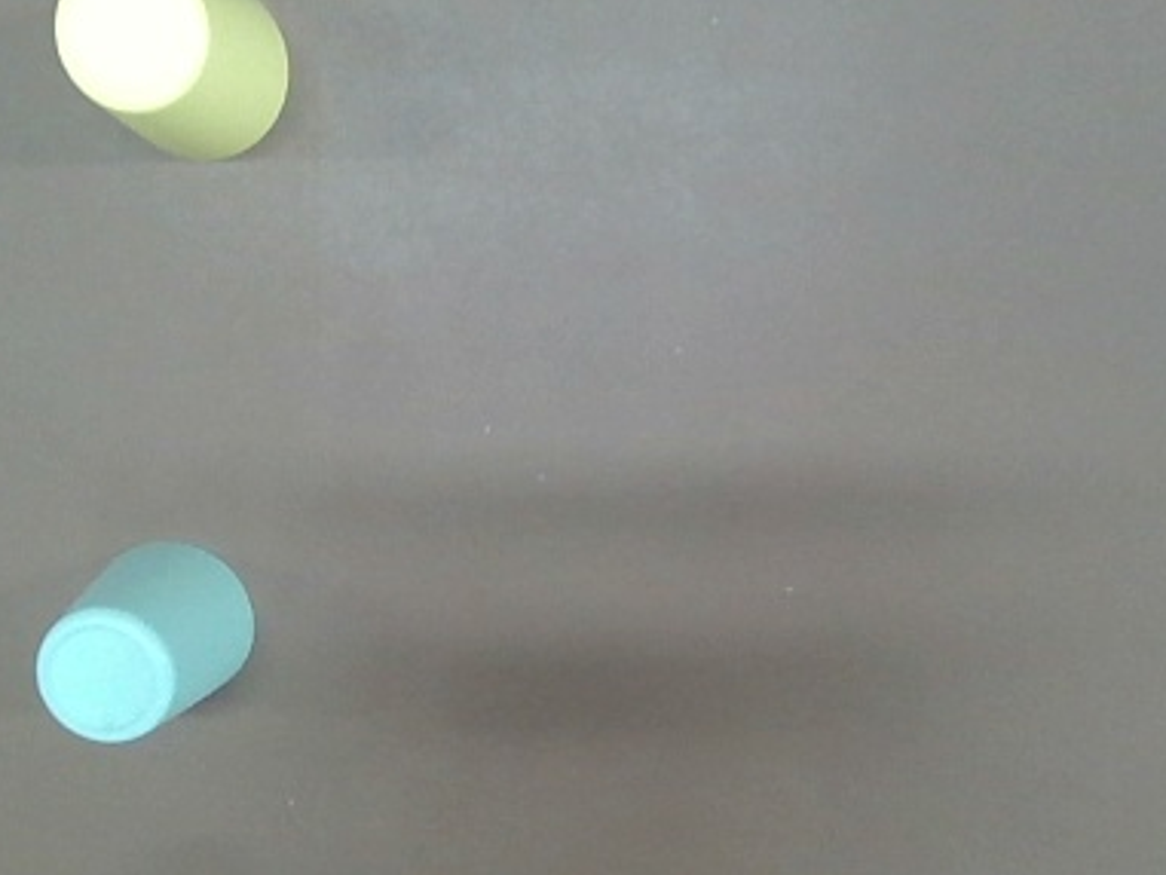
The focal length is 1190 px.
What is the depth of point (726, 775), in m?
0.556
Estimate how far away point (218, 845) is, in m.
0.570
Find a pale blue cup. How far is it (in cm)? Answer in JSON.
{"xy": [157, 637], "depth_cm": 46.7}
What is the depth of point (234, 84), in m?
0.459
